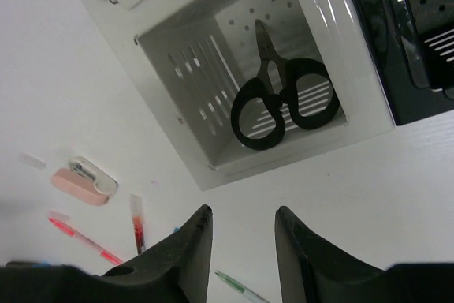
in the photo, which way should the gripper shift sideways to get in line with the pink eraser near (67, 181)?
Left.
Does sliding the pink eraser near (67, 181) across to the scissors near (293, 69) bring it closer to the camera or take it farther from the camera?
Closer.
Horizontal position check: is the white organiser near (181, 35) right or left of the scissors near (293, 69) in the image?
Left.
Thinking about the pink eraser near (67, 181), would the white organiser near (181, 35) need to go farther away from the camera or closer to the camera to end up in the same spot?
Farther.
